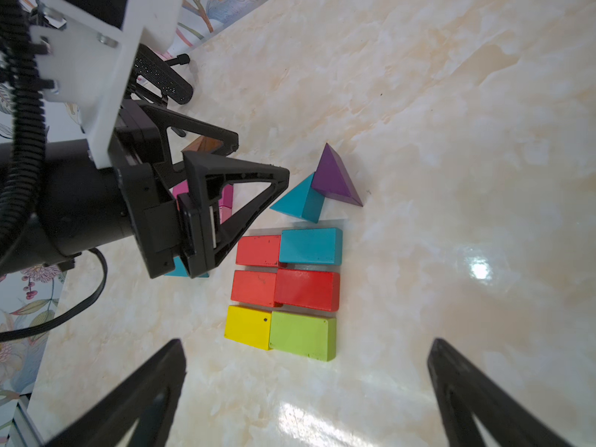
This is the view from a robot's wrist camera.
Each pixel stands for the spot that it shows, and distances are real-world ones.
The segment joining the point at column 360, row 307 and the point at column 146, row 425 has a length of 163 millimetres.
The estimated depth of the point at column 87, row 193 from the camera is 124 millimetres.
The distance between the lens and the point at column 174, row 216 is 133 millimetres.
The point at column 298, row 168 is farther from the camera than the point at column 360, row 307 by 69 millimetres.
